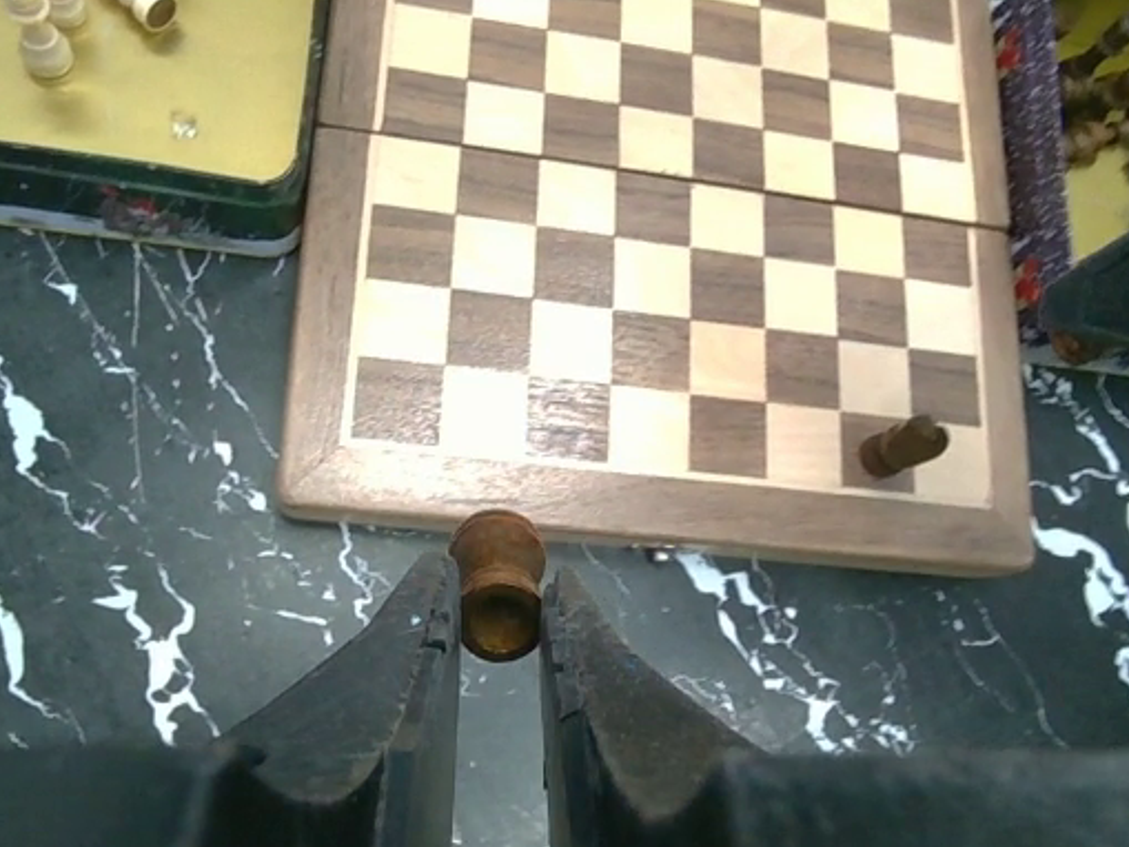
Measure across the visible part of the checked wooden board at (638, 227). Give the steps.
True size ~ 28.3 cm
Endpoints: (311, 198), (1005, 260)
Size in the image = sqrt((1005 - 311)**2 + (260 - 198)**2) = 697 px
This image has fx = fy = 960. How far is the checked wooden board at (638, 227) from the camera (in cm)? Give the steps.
Distance from the camera = focal length * true size / size in the image = 960 * 28.3 / 697 = 39.0 cm
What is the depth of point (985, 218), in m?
0.402
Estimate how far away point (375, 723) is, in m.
0.084
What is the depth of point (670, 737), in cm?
8.1
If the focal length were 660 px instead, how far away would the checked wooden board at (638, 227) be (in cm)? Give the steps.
Distance from the camera = focal length * true size / size in the image = 660 * 28.3 / 697 = 26.8 cm
